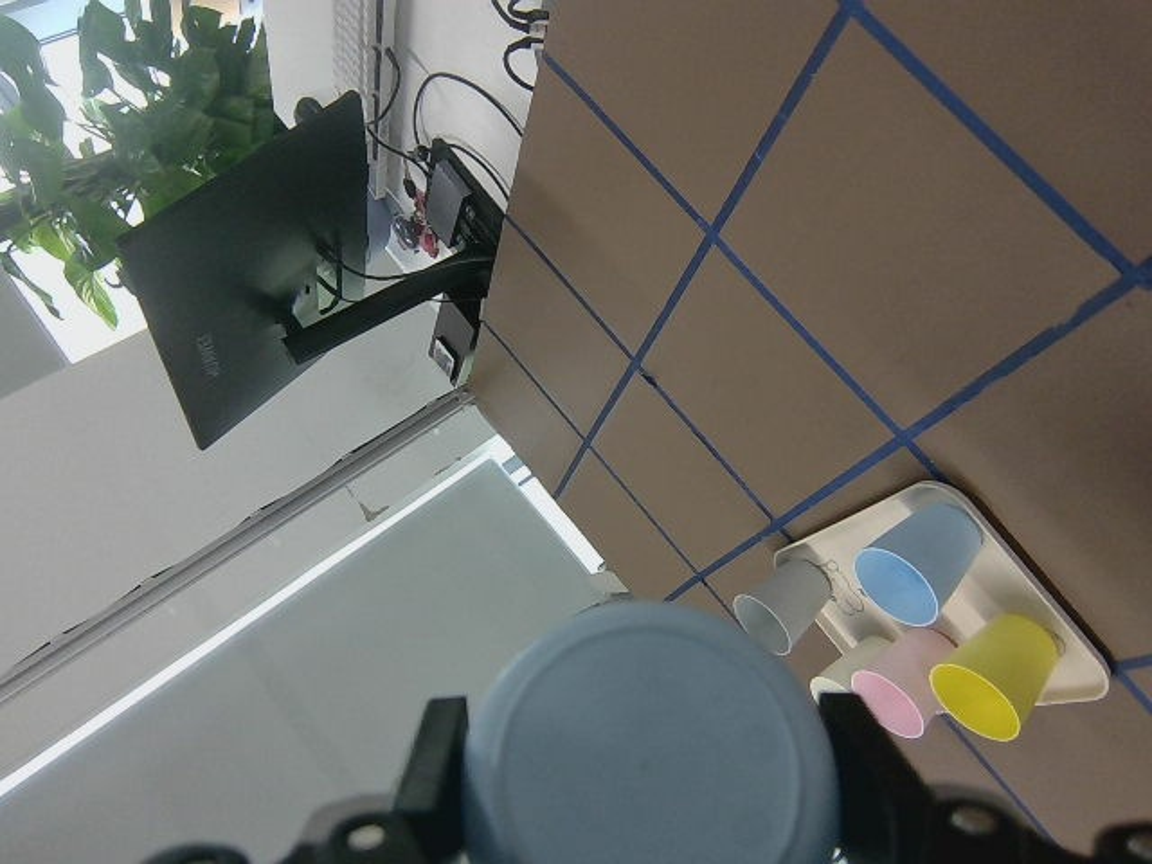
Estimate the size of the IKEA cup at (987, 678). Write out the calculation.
Actual size ≈ 10.3 cm
Endpoints: (962, 723), (1023, 615)
Size in the image = √((1023 − 962)² + (723 − 615)²) = 124 px
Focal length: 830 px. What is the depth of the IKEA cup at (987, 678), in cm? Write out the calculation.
Distance = focal length × actual size / size in the image = 830 × 10.3 / 124 = 68.9 cm
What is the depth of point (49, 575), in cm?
219.6
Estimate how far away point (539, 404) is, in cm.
120.8
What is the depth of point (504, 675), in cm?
13.4
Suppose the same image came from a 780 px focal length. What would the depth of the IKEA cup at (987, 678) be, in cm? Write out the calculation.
Distance = focal length × actual size / size in the image = 780 × 10.3 / 124 = 64.8 cm
